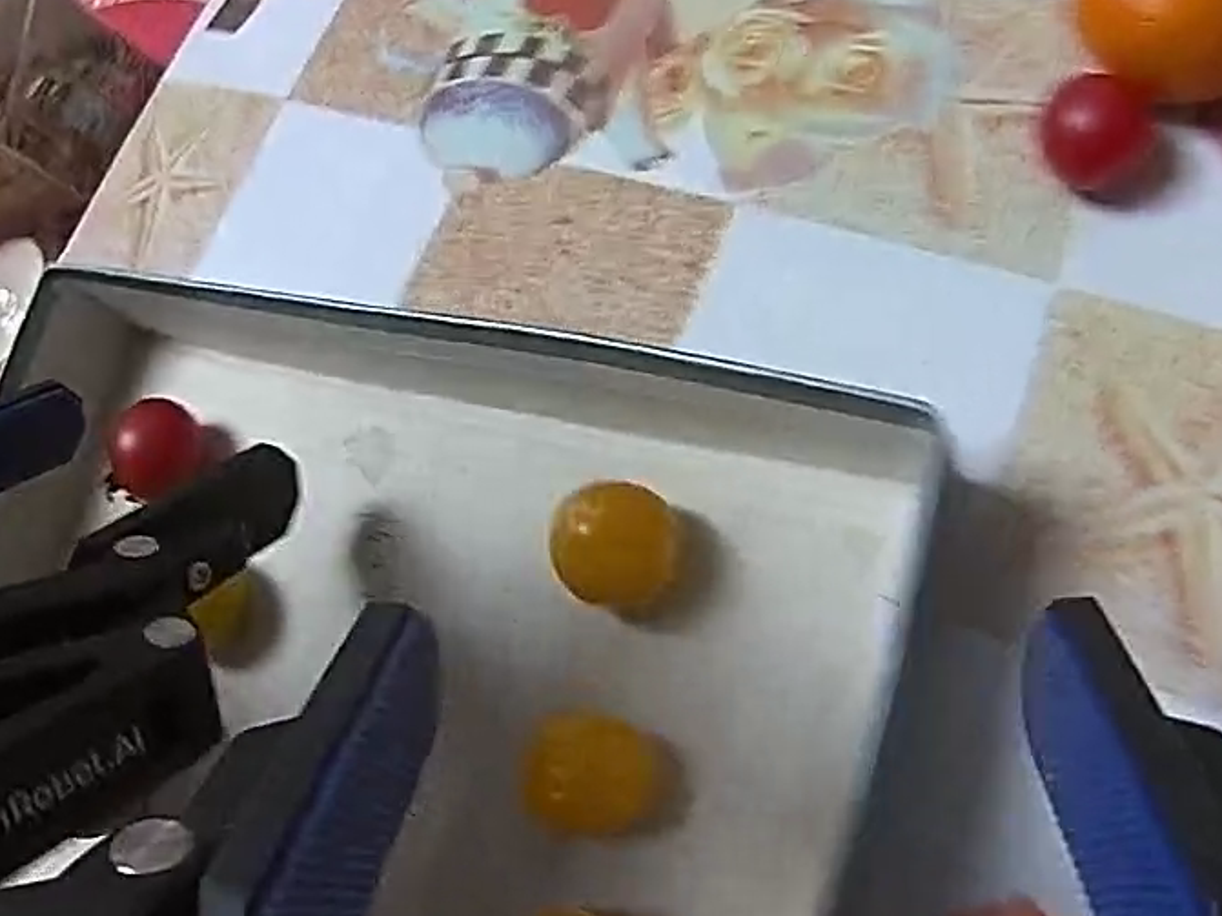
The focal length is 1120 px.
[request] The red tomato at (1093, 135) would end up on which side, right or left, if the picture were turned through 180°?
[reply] left
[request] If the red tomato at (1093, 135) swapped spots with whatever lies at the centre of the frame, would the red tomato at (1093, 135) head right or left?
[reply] left
